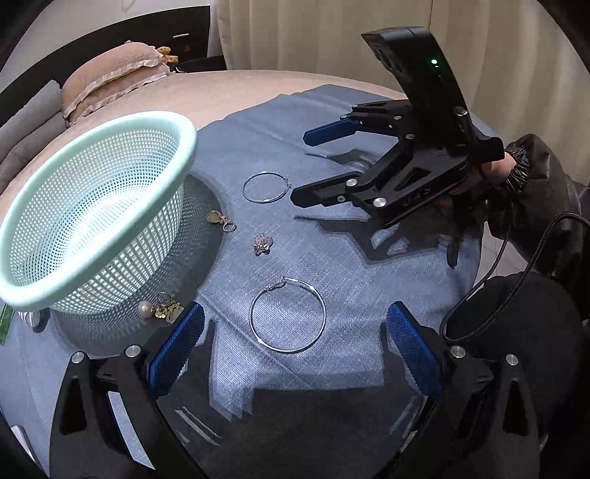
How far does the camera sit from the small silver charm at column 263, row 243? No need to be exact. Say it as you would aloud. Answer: sixteen centimetres
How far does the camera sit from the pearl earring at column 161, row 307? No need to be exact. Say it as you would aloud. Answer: twelve centimetres
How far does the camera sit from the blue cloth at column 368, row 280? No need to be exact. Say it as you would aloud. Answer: fifteen centimetres
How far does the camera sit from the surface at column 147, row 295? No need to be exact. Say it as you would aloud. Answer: thirteen centimetres
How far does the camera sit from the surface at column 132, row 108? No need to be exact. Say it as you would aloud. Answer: forty-seven centimetres
